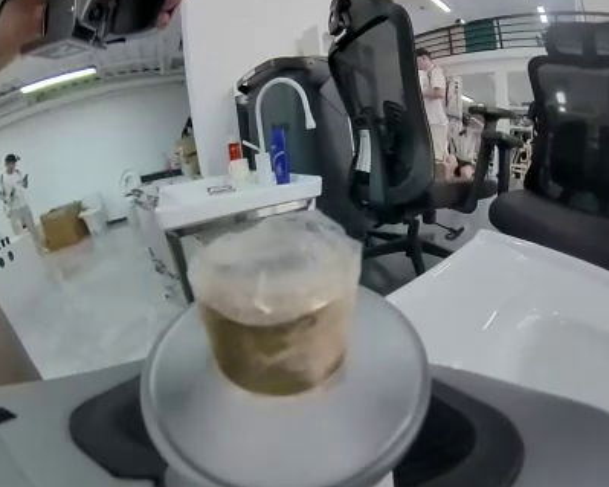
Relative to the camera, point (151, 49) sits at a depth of 2.62m.
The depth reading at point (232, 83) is 1.19m.
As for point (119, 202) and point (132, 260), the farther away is point (119, 202).
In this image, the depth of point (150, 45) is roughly 2.44m.
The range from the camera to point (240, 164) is 1.06m.
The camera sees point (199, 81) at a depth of 1.08m.
